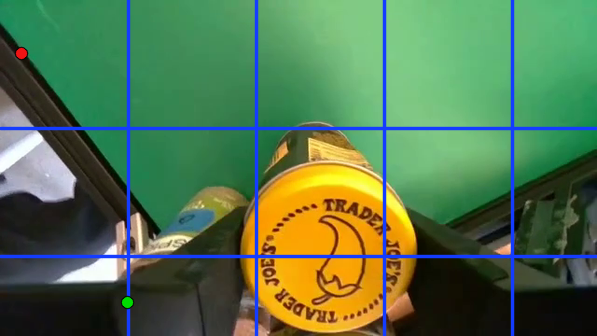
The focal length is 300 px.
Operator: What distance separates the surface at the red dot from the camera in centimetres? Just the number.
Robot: 17
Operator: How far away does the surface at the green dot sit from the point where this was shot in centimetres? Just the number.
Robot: 4
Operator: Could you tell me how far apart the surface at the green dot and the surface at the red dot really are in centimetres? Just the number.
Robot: 20
